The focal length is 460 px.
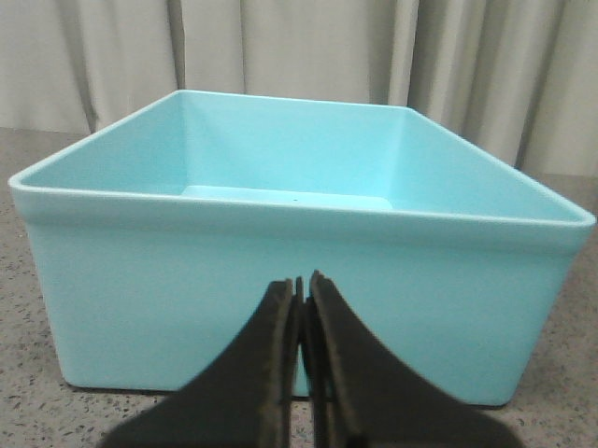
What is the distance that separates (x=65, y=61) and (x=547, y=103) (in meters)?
0.685

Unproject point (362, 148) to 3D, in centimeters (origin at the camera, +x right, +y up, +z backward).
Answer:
(6.6, 5.7, -48.3)

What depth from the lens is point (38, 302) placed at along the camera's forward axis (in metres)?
0.281

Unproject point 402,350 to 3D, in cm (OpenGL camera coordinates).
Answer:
(4.7, -6.7, -21.1)

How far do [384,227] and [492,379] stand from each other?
10.0 cm

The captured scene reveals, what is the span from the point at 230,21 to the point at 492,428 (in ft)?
2.035

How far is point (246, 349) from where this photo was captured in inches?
3.24

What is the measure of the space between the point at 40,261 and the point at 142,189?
16.1 cm

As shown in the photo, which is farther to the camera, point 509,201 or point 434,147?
point 434,147

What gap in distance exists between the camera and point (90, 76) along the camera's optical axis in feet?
2.130

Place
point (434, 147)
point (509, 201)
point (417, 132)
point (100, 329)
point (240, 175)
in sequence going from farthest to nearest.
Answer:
point (240, 175)
point (417, 132)
point (434, 147)
point (509, 201)
point (100, 329)

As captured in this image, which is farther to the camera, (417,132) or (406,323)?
(417,132)

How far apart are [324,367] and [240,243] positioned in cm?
10.5

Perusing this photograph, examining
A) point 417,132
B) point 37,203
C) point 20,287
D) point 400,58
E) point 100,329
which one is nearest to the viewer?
point 37,203

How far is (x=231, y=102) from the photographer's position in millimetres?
465

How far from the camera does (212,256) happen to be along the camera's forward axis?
0.188 metres

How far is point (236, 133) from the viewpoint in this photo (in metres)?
0.476

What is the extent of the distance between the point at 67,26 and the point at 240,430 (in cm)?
70.4

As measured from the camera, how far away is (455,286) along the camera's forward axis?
0.641 feet

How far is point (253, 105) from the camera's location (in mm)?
467

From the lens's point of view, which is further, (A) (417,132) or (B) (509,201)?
(A) (417,132)

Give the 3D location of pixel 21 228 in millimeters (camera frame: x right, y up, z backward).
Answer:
(-225, -20, -374)

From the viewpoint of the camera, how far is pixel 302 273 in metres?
0.193
